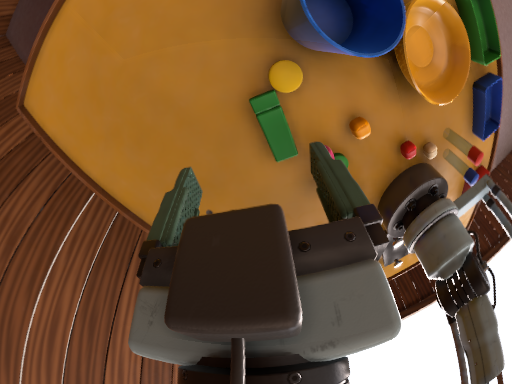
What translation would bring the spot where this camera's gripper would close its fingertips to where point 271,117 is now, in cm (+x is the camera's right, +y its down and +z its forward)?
(2.0, -6.2, 4.5)

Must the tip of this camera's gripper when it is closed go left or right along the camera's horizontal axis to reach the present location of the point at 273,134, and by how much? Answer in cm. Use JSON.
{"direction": "right", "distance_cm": 2.3}

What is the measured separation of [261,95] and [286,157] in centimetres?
8.2

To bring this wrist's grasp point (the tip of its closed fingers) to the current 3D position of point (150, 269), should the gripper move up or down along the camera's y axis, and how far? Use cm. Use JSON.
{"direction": "down", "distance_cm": 5.2}

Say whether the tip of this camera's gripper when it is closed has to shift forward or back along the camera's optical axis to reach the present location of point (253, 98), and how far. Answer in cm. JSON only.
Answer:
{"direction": "forward", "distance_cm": 3.3}

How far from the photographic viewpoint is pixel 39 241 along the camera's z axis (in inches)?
17.57

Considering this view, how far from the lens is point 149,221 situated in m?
0.320

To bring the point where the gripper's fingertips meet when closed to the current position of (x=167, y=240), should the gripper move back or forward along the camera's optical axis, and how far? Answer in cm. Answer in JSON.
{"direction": "back", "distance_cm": 6.0}

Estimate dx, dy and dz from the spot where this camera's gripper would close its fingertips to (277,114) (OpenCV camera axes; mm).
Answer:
(26, -65, 43)

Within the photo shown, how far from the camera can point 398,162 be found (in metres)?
0.261

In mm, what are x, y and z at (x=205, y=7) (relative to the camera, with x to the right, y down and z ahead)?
(-50, -184, 129)

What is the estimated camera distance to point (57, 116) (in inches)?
6.73

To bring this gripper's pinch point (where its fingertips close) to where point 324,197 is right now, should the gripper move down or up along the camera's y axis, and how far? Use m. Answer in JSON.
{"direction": "down", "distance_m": 0.023}

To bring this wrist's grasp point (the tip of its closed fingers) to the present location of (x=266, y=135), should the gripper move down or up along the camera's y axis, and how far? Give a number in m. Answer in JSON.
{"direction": "up", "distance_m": 0.045}

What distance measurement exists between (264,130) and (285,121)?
26 millimetres

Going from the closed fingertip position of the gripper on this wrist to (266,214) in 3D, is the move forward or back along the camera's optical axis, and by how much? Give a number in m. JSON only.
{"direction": "back", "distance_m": 0.104}

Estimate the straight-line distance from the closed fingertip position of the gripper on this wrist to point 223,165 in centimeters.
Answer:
10.7

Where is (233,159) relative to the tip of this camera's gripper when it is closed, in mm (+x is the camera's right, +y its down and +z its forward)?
(-26, -23, 93)

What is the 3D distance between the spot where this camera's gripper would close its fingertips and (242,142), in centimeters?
8.9

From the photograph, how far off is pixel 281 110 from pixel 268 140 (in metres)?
0.039
